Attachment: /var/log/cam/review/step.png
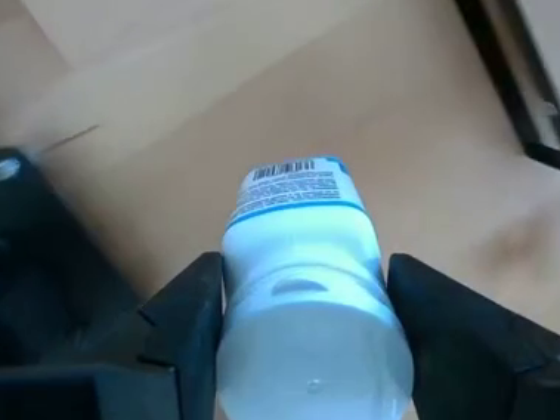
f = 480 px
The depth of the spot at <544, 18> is 19cm.
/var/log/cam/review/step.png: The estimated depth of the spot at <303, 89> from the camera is 24cm.
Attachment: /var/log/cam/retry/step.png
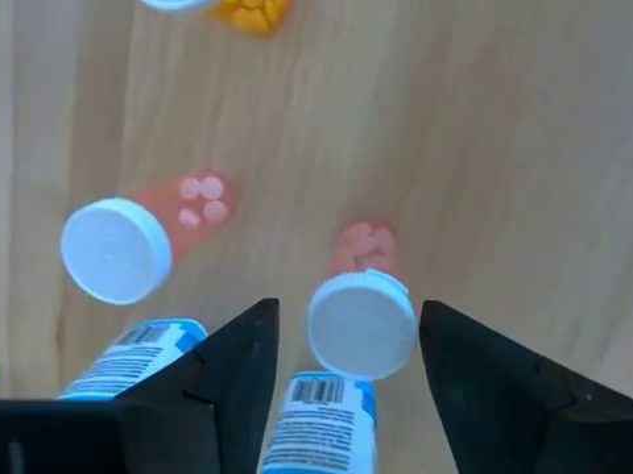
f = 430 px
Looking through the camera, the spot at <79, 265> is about 11cm away.
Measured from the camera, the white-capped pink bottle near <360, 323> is 10cm away.
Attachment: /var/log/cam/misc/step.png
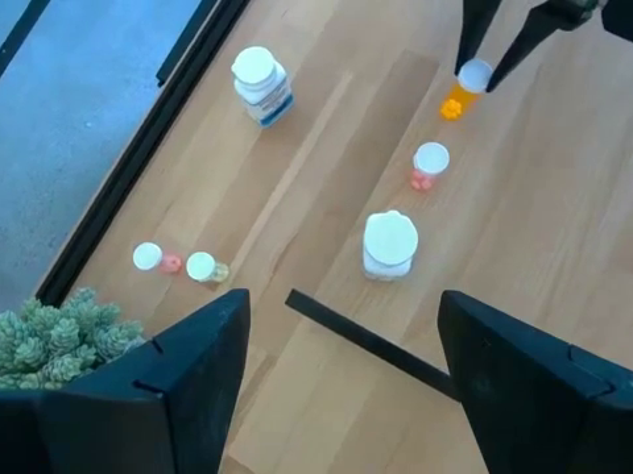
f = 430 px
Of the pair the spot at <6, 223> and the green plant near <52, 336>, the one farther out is the spot at <6, 223>.
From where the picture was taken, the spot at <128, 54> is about 147cm away.
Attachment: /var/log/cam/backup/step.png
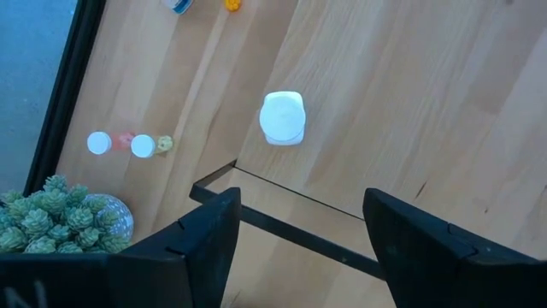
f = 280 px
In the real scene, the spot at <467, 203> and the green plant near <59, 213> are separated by 49cm, point to point.
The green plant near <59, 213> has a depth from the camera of 30cm.
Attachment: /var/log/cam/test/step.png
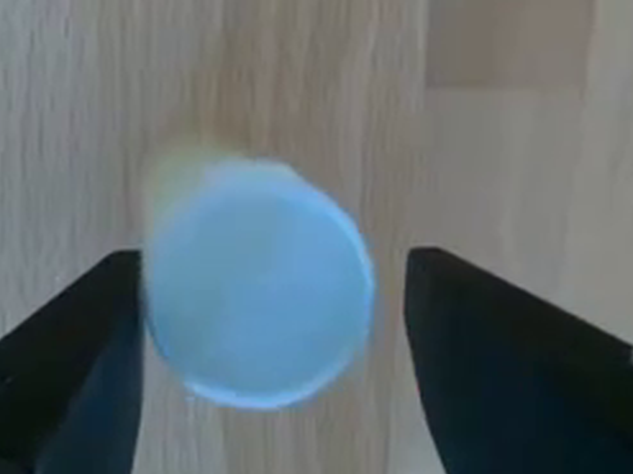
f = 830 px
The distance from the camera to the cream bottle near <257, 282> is 10cm.
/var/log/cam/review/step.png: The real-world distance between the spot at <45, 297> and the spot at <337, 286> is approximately 18cm.
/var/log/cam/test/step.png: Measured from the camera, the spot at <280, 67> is 15cm away.
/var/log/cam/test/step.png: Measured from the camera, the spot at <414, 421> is 22cm away.
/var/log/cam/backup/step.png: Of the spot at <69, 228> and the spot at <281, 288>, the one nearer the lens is the spot at <69, 228>.
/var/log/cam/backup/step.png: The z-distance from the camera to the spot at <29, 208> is 29cm.
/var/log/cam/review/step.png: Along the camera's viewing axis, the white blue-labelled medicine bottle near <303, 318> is 9cm out.
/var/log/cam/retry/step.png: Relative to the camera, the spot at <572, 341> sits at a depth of 16cm.
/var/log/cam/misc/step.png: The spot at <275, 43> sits 51cm from the camera.
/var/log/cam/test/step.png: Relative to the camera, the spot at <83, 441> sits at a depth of 8cm.
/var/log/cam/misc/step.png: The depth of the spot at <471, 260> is 39cm.
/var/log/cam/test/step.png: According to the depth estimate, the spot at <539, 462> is 8cm from the camera.
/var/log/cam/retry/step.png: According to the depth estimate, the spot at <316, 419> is 15cm from the camera.
